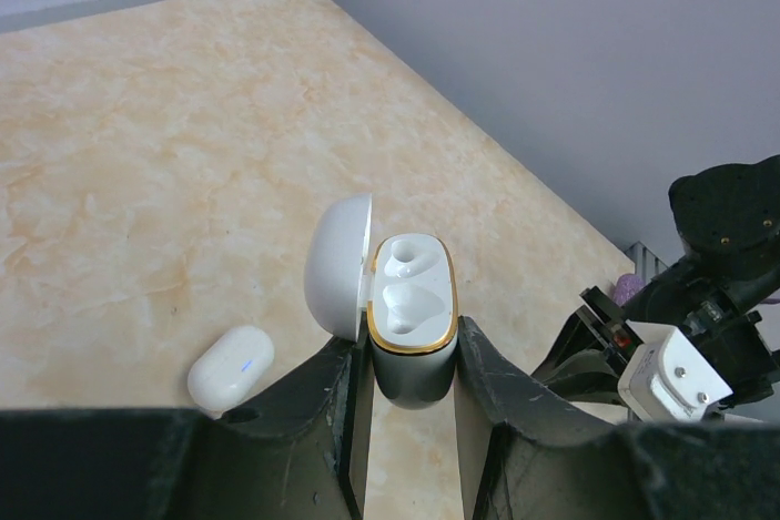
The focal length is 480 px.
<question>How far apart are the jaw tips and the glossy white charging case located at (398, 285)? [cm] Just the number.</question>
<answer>3.2</answer>
